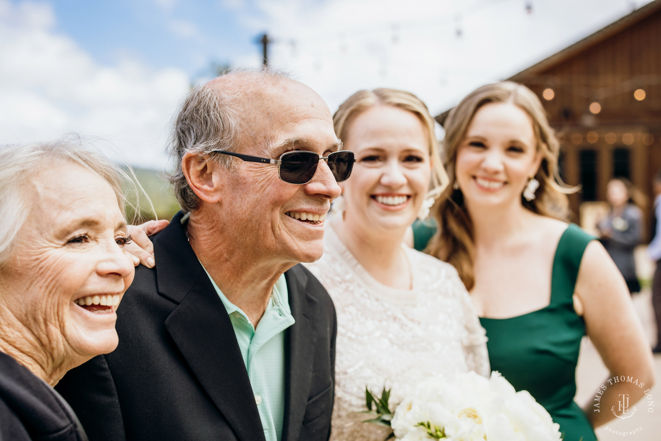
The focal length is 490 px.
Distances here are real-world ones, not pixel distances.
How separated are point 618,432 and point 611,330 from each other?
3322mm

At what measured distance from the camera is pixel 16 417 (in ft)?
3.27

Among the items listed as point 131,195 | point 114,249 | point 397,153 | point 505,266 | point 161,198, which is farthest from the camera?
point 161,198

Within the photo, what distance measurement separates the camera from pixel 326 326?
2156mm

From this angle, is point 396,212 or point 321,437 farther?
point 396,212

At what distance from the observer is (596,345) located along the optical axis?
2.99 meters

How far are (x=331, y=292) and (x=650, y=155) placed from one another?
807 inches

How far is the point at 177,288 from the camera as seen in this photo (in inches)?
68.4

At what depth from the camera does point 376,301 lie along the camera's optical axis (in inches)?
100.0

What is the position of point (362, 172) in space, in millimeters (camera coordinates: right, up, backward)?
(163, 245, -2486)

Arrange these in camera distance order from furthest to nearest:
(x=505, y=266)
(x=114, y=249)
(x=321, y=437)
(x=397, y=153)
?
(x=505, y=266), (x=397, y=153), (x=321, y=437), (x=114, y=249)

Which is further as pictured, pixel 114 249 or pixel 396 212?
pixel 396 212

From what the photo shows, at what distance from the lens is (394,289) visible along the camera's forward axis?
2604 millimetres

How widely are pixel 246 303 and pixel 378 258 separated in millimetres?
965

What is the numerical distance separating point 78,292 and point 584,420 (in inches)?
111

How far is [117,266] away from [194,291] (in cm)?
53

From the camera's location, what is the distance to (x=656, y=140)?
1870 centimetres

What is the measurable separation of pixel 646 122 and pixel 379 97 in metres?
20.0

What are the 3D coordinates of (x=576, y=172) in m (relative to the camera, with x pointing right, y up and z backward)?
(9.40, 1.84, -18.72)

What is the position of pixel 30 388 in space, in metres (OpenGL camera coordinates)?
(-0.63, -0.35, -1.04)

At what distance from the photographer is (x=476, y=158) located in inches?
118

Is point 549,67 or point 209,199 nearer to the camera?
point 209,199

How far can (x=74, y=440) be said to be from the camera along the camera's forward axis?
1093 mm
